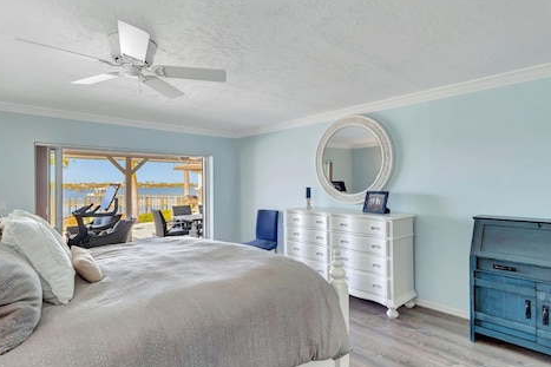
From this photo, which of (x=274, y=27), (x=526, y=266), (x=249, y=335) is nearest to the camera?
(x=249, y=335)

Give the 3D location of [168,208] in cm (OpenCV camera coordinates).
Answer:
(-272, 63, 774)

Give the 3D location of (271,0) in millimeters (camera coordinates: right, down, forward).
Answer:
(-22, -1005, 1690)

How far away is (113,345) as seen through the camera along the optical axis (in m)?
1.15

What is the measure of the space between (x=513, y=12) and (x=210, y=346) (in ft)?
8.16

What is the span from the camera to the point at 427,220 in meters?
3.46

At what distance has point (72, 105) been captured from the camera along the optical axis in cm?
368

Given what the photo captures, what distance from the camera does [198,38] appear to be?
82.1 inches

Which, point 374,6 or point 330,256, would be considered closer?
point 374,6

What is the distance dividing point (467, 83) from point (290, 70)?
5.96 ft

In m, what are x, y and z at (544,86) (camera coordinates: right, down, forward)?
(2.36, -0.85, 2.76)

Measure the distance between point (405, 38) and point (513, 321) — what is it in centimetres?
240

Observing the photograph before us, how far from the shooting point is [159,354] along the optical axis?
1224mm

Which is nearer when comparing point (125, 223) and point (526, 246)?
point (526, 246)

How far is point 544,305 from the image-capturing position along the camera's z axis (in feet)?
7.96

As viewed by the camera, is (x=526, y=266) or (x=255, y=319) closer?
(x=255, y=319)

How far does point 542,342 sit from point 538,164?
57.9 inches

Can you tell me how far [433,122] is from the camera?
3416 mm

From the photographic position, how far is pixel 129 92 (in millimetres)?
3240

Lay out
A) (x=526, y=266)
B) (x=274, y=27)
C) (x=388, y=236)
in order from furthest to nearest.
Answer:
(x=388, y=236)
(x=526, y=266)
(x=274, y=27)

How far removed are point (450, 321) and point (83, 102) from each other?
4629mm

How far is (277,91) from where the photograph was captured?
3.30m

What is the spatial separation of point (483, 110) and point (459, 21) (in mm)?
1475
